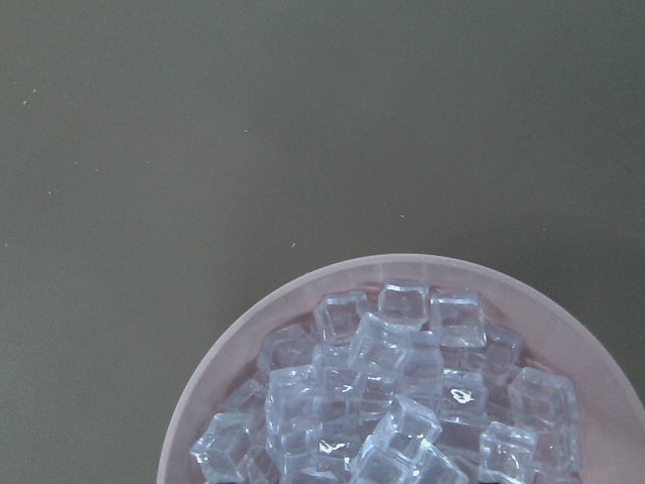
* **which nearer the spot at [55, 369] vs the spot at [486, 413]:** the spot at [486, 413]
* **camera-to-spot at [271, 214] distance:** 29 centimetres
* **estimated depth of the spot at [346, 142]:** 29 centimetres
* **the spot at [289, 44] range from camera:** 30 centimetres
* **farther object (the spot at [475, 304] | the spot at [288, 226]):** the spot at [288, 226]
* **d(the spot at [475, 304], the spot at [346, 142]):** 13 centimetres
